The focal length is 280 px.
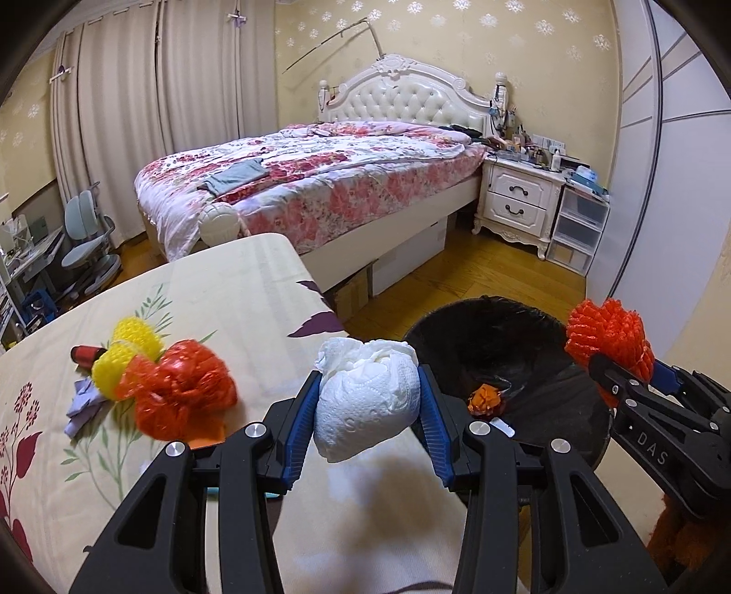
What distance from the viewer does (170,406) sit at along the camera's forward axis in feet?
0.401

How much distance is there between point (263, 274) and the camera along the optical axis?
299 mm

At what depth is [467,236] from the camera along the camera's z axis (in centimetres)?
175.8

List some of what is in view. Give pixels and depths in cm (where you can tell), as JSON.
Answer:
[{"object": "purple scrap", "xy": [85, 402]}, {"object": "red bag", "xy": [181, 395], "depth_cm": 12.9}, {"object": "white paper wad", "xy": [366, 402], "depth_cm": 9.4}, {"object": "table", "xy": [238, 293], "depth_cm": 27.2}, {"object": "orange scrap", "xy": [208, 441]}, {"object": "yellow net", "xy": [126, 352]}]

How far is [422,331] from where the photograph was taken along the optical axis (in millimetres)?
329

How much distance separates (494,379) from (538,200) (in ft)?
4.916

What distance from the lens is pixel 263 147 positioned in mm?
1193

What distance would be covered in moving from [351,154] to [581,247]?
149.7cm

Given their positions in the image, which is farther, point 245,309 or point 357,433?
point 245,309

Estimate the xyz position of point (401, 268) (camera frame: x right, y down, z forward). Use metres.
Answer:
(0.166, -0.187, 1.332)

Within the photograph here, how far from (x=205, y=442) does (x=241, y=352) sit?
0.090m

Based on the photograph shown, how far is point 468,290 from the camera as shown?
4.297ft

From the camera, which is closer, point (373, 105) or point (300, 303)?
point (300, 303)

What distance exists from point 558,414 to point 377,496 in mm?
274

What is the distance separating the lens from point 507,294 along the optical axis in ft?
4.228

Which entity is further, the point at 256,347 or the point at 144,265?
the point at 144,265

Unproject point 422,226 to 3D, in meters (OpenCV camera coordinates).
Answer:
(0.260, -0.376, 1.255)

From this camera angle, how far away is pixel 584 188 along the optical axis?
1135 mm
